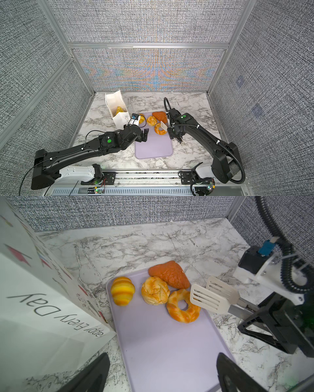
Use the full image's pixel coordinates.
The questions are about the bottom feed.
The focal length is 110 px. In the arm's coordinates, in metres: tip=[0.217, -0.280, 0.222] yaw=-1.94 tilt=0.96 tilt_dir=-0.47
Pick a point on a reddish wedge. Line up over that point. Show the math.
Reddish wedge: pixel (169, 274)
Where the gripper would land: (149, 359)
Error right in the image ≈ 0.054 m
Error up in the image ≈ 0.223 m
Image right, in the arm's axes = (cos(yaw), sin(yaw)) = (cos(-1.94), sin(-1.94)) = (-0.361, -0.933)
Image up, in the arm's axes = (-sin(yaw), cos(yaw)) = (0.933, -0.361)
Move = error right × image right + error up × image up = 0.054 × (-0.361, -0.933) + 0.223 × (0.933, -0.361) = (0.189, -0.131) m
Goal = tip + move = (0.217, -0.280) + (0.189, -0.131) = (0.406, -0.411) m
Length of the move = √(0.189² + (-0.131)²) = 0.230 m
Lined up already (within 0.02 m)? 0.230 ≥ 0.02, so no
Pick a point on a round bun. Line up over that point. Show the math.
Round bun: pixel (155, 293)
Where the gripper would land: (149, 359)
Error right in the image ≈ 0.010 m
Error up in the image ≈ 0.159 m
Image right, in the arm's axes = (cos(yaw), sin(yaw)) = (cos(-1.94), sin(-1.94)) = (-0.361, -0.933)
Image up, in the arm's axes = (-sin(yaw), cos(yaw)) = (0.933, -0.361)
Move = error right × image right + error up × image up = 0.010 × (-0.361, -0.933) + 0.159 × (0.933, -0.361) = (0.145, -0.067) m
Goal = tip + move = (0.217, -0.280) + (0.145, -0.067) = (0.362, -0.347) m
Length of the move = √(0.145² + (-0.067)²) = 0.160 m
Lined up already (within 0.02 m)? 0.160 ≥ 0.02, so no
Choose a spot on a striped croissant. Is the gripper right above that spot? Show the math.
Striped croissant: pixel (122, 290)
Where the gripper would land: (149, 359)
Error right in the image ≈ -0.083 m
Error up in the image ≈ 0.158 m
Image right, in the arm's axes = (cos(yaw), sin(yaw)) = (cos(-1.94), sin(-1.94)) = (-0.361, -0.933)
Image up, in the arm's axes = (-sin(yaw), cos(yaw)) = (0.933, -0.361)
Move = error right × image right + error up × image up = -0.083 × (-0.361, -0.933) + 0.158 × (0.933, -0.361) = (0.177, 0.020) m
Goal = tip + move = (0.217, -0.280) + (0.177, 0.020) = (0.394, -0.260) m
Length of the move = √(0.177² + 0.020²) = 0.178 m
Lined up (within 0.02 m)? 0.178 ≥ 0.02, so no
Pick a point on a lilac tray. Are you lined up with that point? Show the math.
Lilac tray: pixel (161, 340)
Where the gripper would land: (149, 359)
Error right in the image ≈ 0.032 m
Error up in the image ≈ 0.042 m
Image right, in the arm's axes = (cos(yaw), sin(yaw)) = (cos(-1.94), sin(-1.94)) = (-0.361, -0.933)
Image up, in the arm's axes = (-sin(yaw), cos(yaw)) = (0.933, -0.361)
Move = error right × image right + error up × image up = 0.032 × (-0.361, -0.933) + 0.042 × (0.933, -0.361) = (0.028, -0.045) m
Goal = tip + move = (0.217, -0.280) + (0.028, -0.045) = (0.245, -0.325) m
Length of the move = √(0.028² + (-0.045)²) = 0.053 m
Lined up (within 0.02 m)? 0.053 ≥ 0.02, so no
